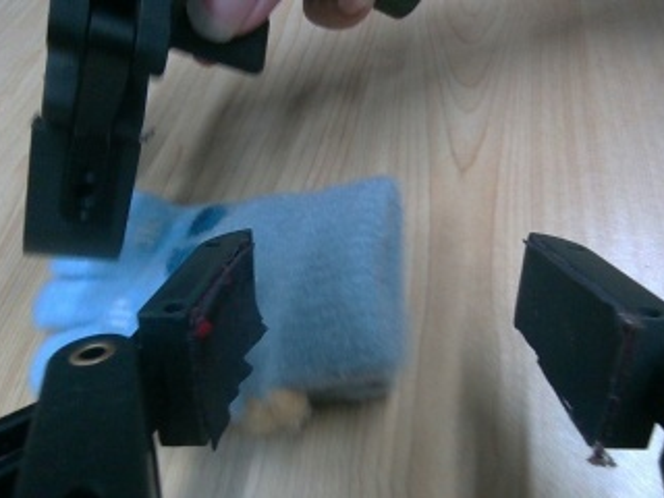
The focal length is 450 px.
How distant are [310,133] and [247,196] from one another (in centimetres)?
3.9

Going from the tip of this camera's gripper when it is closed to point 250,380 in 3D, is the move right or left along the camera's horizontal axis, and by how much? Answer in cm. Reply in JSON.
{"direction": "left", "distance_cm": 3.7}

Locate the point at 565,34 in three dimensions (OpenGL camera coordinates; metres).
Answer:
(0.101, 0.093, -0.191)

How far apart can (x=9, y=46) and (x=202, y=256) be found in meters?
0.337

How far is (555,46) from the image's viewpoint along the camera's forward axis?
188mm

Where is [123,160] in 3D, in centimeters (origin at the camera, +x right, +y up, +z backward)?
(-5.2, 2.2, -11.3)

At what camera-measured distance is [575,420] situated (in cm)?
7.9

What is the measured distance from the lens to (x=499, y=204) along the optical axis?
0.153 metres

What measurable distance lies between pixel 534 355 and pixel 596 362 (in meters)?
0.054

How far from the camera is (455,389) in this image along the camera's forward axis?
0.125 m

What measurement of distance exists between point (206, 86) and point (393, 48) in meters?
0.097

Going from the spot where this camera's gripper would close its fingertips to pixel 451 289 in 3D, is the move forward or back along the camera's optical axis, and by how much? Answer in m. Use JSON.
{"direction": "forward", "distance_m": 0.029}

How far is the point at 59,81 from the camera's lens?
0.318ft

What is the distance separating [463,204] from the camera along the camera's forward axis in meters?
0.157

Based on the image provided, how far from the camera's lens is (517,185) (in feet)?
0.509

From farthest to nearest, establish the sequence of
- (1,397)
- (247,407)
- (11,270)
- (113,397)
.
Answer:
(11,270)
(1,397)
(247,407)
(113,397)

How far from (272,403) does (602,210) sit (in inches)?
4.69

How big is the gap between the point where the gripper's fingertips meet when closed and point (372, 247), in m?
0.022

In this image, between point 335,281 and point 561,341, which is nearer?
point 561,341

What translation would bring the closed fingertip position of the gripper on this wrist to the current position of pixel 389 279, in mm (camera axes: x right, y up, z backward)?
(4, -3, -25)

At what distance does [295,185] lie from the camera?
0.181 meters

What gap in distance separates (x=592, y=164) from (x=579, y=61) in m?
0.057

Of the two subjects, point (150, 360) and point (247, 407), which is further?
point (247, 407)

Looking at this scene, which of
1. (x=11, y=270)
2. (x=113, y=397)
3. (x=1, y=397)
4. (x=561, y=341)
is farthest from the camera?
(x=11, y=270)

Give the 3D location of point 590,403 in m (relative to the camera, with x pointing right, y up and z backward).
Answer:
(0.044, -0.026, -0.075)

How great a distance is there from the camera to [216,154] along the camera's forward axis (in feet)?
0.665

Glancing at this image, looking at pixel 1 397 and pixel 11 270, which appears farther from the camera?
pixel 11 270
